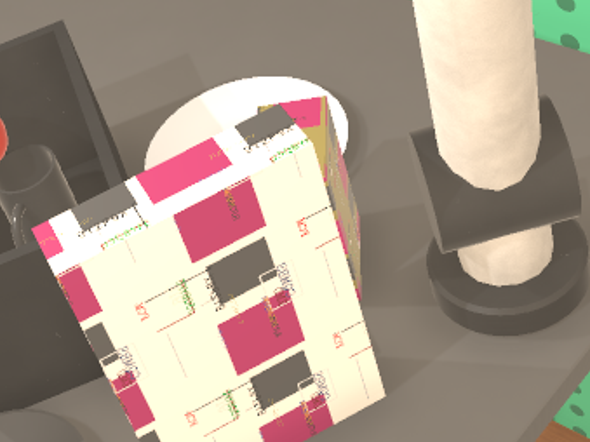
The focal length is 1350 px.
### What is the direct line distance between the mug @ (33, 199) and the box @ (220, 303)? Give it in cm.
35.5 cm

### What is the direct line distance between the point at (54, 197) and the point at (416, 234)? Give it in cm.
34.1 cm

### What is the direct line distance between the point at (540, 249) and the point at (408, 190)? Give it in cm.
19.5 cm

### What is the direct line distance between the point at (502, 220) and the point at (246, 333)? Give it in cm.
22.0 cm

### Compared with the point at (540, 249), is the box @ (220, 303) farther from the camera? Write 1 for yes and 0 for no.
0

### Which one is farther, camera-wise: the point at (502, 220) or the mug @ (33, 199)?
the mug @ (33, 199)

### Which one is closer up, the point at (54, 197) or the point at (246, 333)?
the point at (246, 333)

